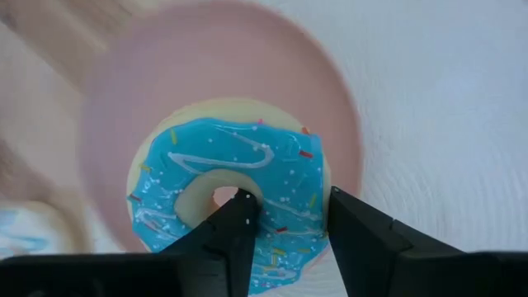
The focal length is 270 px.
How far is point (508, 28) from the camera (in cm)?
15.4
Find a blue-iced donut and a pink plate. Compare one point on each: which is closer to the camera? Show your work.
Blue-iced donut: pixel (232, 143), depth ≈ 8.8 cm
Pink plate: pixel (215, 49), depth ≈ 17.9 cm
Depths: 8.8 < 17.9
Closer: blue-iced donut
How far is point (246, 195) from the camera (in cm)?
9.5
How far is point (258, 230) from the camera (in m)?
0.097
